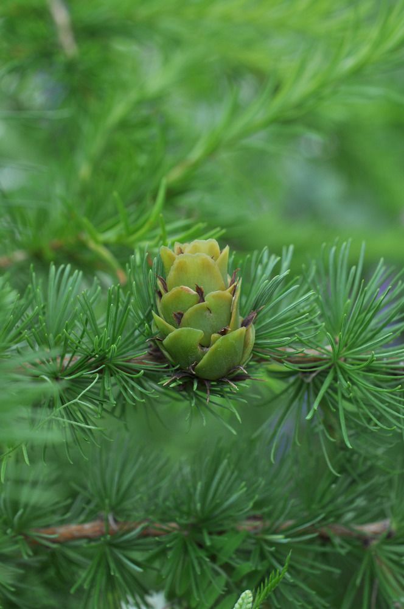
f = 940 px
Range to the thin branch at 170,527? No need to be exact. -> Looks like 22 centimeters.
